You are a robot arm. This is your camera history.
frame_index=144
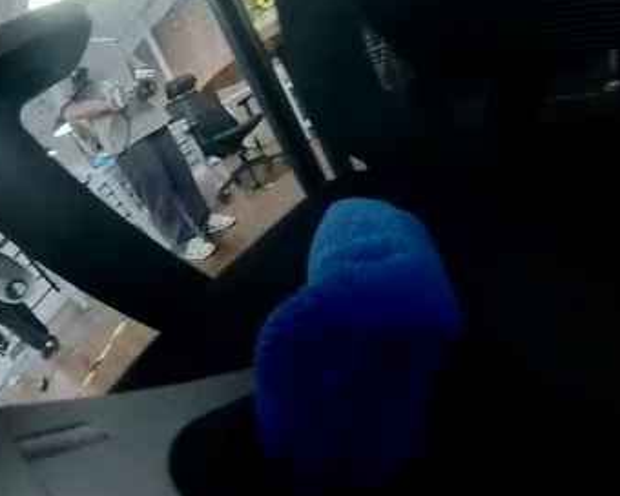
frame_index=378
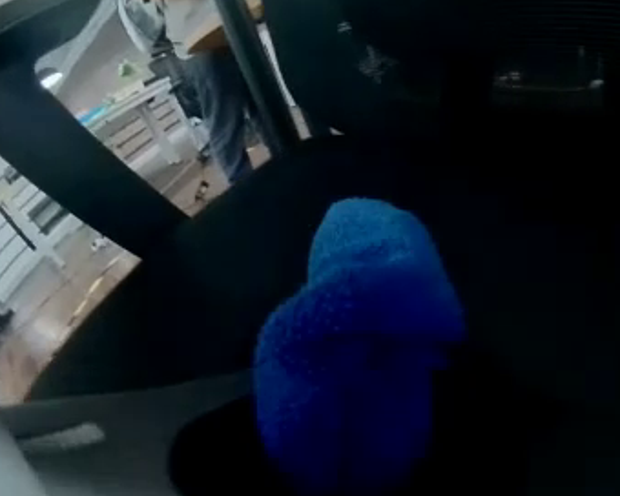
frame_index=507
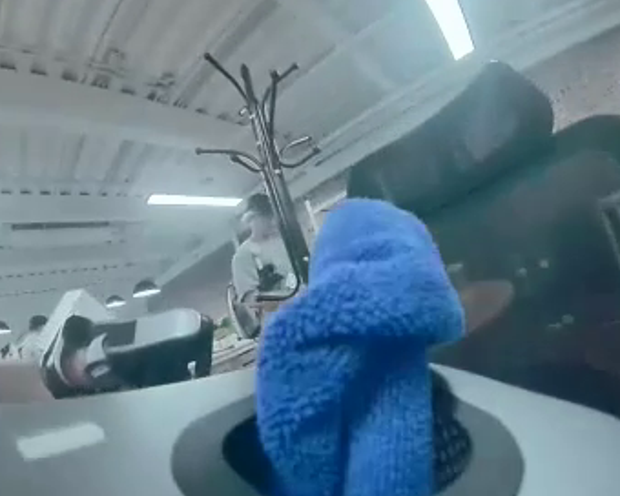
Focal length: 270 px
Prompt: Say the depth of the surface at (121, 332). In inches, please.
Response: 7.7in

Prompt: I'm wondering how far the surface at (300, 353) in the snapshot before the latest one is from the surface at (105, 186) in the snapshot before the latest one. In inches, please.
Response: 8.6in

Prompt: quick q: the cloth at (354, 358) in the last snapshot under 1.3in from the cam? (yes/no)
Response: no

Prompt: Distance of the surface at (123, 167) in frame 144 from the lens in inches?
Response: 52.3in

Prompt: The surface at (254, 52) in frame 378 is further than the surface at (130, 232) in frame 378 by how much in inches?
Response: 5.9in

